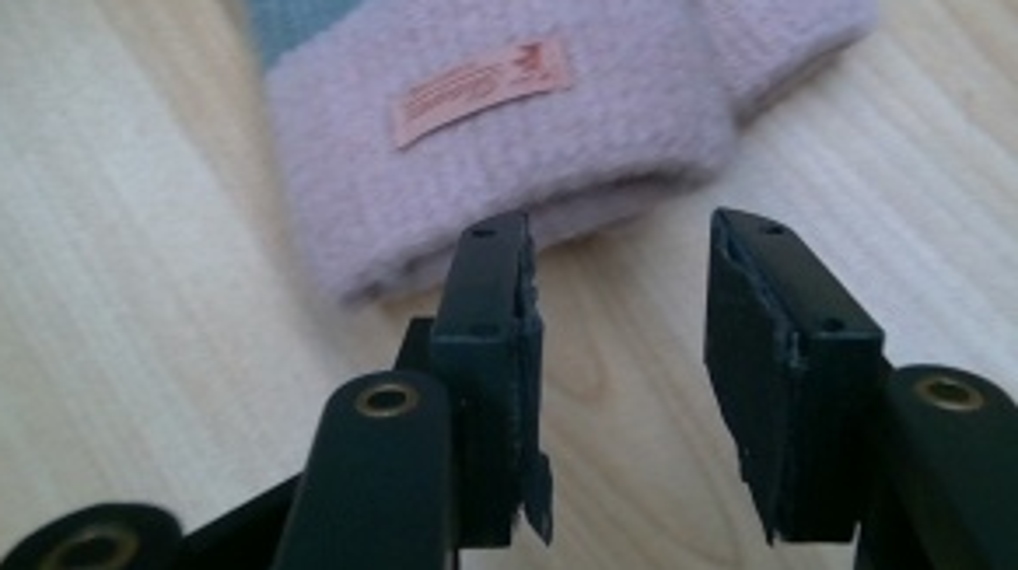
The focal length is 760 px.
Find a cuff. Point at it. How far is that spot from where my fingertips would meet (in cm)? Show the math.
Where the fingertips would meet: pixel (615, 264), depth ~ 11.2 cm
Cuff: pixel (498, 99), depth ~ 13.4 cm
Ahead = object depth - fingertip depth = 13.4 - 11.2 = 2.2 cm
Right of the fingertips ~ -1.9 cm
Down from the fingertips ~ -2.8 cm
Distance = sqrt(ahead**2 + right**2 + down**2) = sqrt(2.2**2 + (-1.9)**2 + (-2.8)**2) = 4.0 cm
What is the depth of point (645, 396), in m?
0.148
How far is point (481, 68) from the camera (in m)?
0.136
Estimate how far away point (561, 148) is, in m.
0.130
